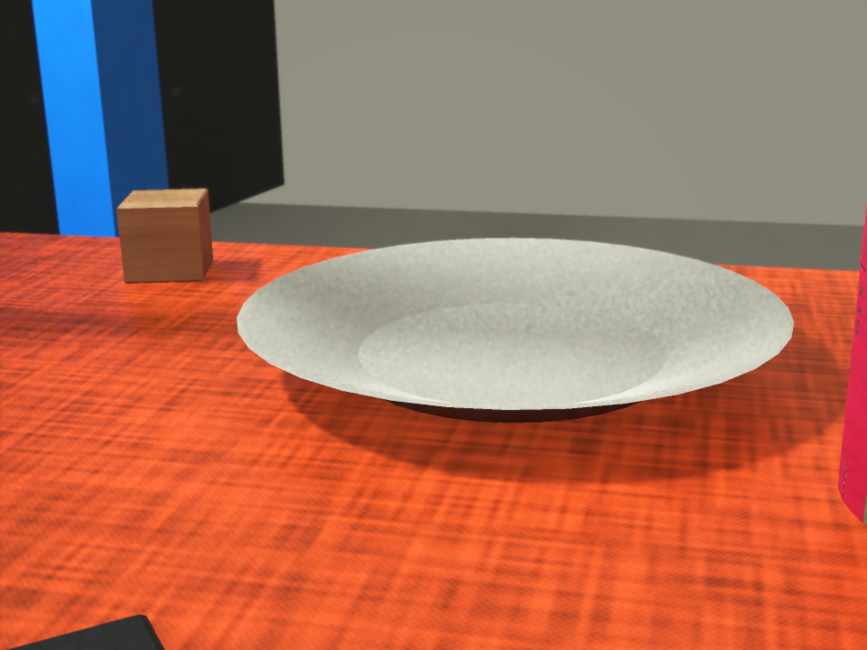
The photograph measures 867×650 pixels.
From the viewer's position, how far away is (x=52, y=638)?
23.2cm

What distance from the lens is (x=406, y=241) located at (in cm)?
432.2

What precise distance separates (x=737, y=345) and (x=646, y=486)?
86 mm

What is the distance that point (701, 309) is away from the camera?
43.4 cm

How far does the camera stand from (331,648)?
0.253 metres

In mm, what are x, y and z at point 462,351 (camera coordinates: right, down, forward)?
(10, 9, 418)

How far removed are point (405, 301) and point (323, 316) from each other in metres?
0.041

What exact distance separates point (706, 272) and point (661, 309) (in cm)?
2.6

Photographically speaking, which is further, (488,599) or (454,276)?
(454,276)

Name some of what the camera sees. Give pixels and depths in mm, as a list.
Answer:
- cube (165, 236): 515 mm

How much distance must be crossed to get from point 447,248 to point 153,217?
0.423ft

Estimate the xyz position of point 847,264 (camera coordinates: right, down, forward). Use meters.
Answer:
(1.384, -0.204, 3.941)

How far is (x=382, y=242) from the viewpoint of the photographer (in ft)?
14.157

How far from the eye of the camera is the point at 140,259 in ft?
1.697

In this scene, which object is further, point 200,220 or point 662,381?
point 200,220

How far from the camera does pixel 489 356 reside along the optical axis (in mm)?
413

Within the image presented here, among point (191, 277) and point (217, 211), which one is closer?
point (191, 277)

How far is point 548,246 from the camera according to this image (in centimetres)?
49.7
